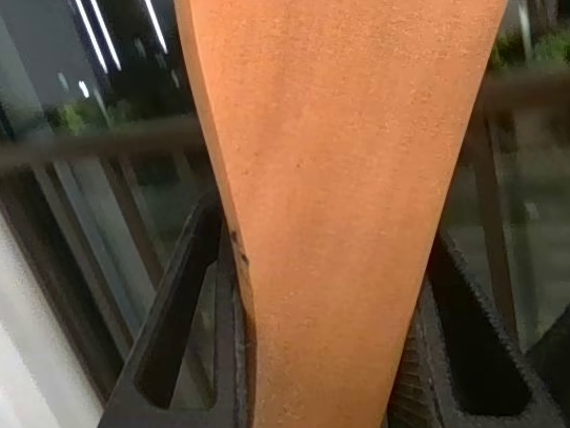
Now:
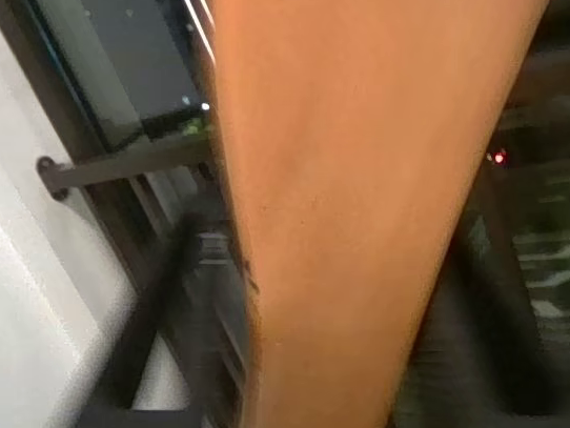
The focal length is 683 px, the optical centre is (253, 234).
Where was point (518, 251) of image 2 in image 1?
hidden
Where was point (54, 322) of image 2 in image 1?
out of view
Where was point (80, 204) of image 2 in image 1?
out of view
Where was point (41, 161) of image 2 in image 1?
out of view
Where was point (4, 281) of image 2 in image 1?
out of view
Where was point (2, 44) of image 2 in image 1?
out of view
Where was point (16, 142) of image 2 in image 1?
out of view
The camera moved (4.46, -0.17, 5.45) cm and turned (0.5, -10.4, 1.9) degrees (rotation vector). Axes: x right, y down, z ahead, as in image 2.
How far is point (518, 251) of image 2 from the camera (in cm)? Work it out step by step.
In image 1: hidden, so can't triangulate
Depth ≈ 75.1 cm
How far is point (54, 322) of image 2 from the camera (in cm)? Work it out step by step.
In image 1: out of view, so can't triangulate
Depth ≈ 116.5 cm
